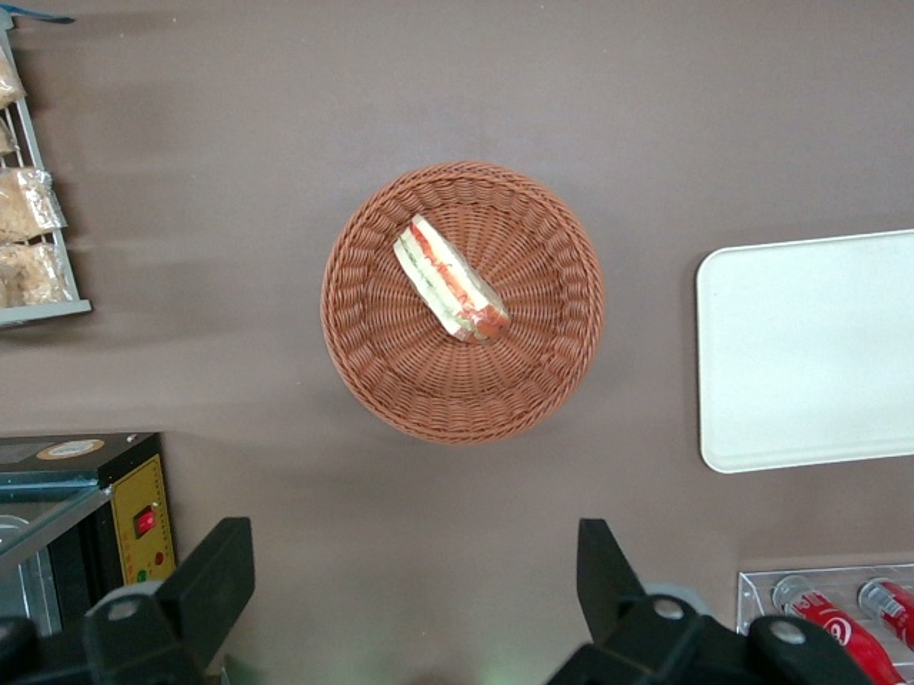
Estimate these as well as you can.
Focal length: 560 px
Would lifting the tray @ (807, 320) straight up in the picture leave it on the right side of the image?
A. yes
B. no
A

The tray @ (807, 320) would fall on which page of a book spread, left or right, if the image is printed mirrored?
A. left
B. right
A

